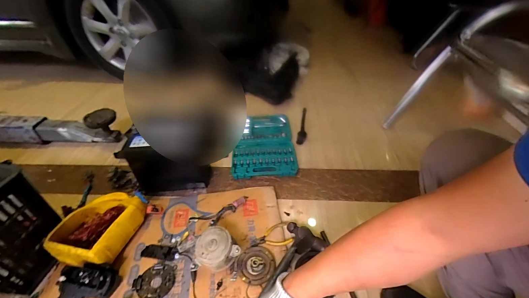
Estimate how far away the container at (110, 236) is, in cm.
72.5
